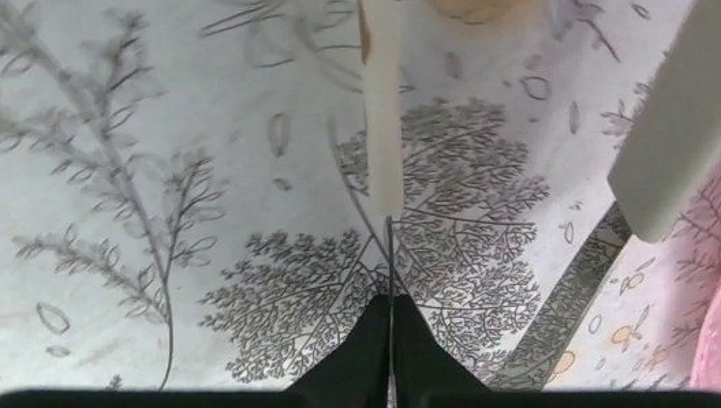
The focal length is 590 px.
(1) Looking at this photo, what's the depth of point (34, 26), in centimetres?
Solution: Around 9.3cm.
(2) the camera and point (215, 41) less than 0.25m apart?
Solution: yes
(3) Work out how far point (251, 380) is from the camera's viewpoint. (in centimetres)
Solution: It's roughly 15.0cm from the lens.
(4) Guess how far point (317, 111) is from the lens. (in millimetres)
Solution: Looks like 115mm.
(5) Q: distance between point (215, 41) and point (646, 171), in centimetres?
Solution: Best guess: 9.7cm.
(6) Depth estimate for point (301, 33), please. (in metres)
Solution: That's 0.106m.
